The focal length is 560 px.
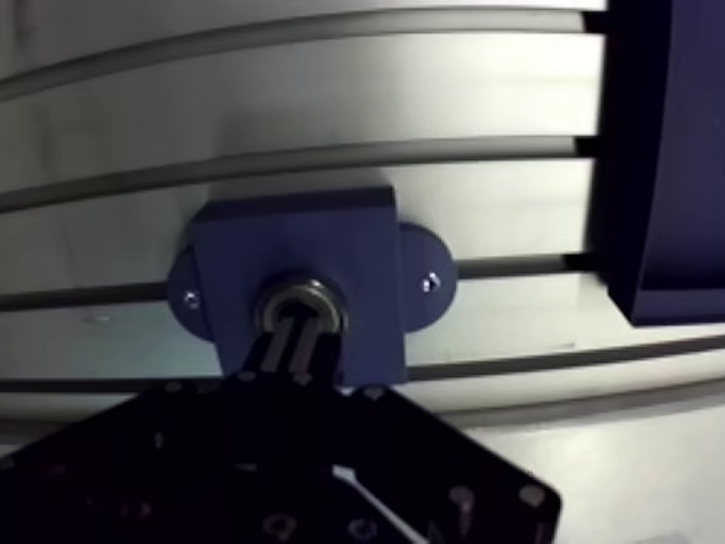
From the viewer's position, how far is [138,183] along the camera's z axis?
0.22 metres

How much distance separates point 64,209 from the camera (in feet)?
0.71

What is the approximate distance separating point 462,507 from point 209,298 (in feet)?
0.46

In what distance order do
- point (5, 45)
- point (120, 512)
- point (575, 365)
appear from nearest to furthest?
point (120, 512)
point (5, 45)
point (575, 365)

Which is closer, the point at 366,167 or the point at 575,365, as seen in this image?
the point at 366,167

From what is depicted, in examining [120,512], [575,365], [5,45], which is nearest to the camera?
[120,512]

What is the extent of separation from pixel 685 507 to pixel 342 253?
10.34 inches

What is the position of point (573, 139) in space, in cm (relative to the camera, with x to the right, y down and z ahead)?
(8.4, -5.4, 20.8)

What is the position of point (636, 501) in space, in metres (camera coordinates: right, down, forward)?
(0.154, 0.131, 0.269)

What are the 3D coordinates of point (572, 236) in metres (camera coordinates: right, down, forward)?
(0.086, -0.015, 0.217)

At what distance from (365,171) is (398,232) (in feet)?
0.10

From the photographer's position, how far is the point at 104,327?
240mm

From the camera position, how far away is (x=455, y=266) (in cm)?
21.6

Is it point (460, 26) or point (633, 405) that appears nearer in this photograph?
point (460, 26)

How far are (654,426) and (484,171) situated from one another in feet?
0.52

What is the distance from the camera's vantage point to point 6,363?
0.25 m

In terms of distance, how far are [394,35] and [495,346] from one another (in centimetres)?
13.8

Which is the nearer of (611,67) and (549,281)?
(611,67)

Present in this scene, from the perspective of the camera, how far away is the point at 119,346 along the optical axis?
243mm

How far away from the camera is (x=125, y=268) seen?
0.23 metres

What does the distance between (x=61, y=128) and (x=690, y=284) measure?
278 mm

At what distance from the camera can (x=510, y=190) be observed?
0.21 m

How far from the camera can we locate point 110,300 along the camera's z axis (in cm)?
23.6
